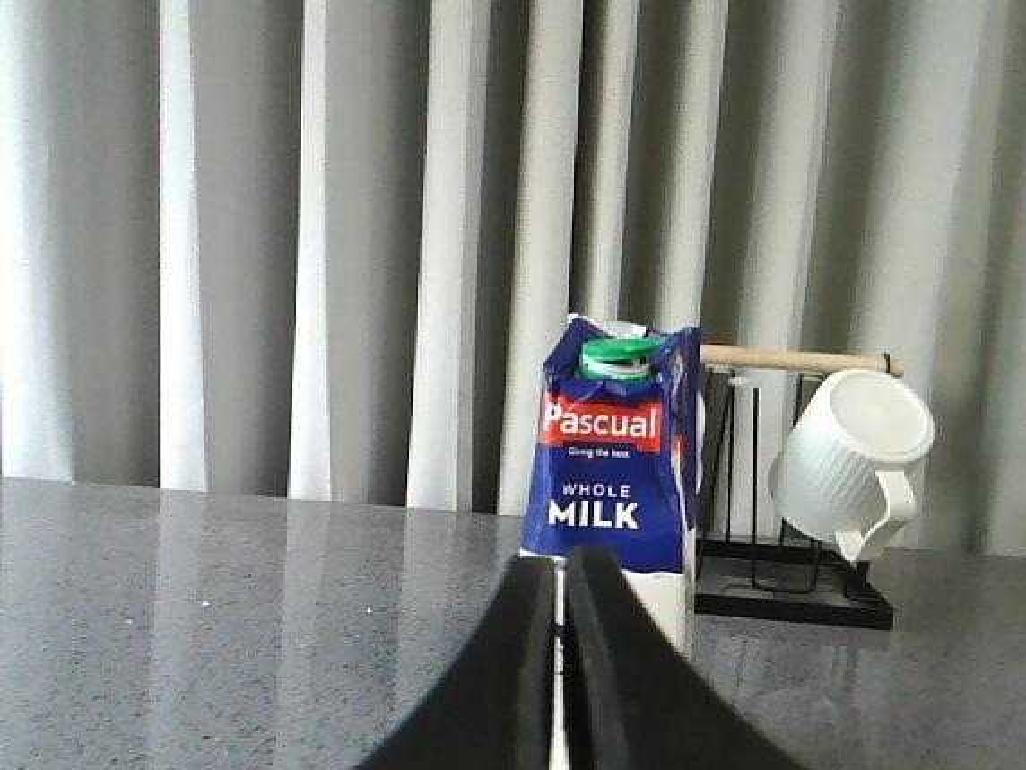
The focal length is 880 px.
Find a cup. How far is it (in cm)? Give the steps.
Pixel: (851, 453)
Edges: (813, 537), (905, 387)
Size in pixels = √((905 - 813)² + (537 - 387)²) = 176 px
Real size ≈ 11.8 cm
Depth = focal length · real size / size in pixels = 880 · 11.8 / 176 = 59.0 cm
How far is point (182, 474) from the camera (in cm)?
80.0
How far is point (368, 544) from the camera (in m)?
0.689
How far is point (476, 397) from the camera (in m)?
0.806
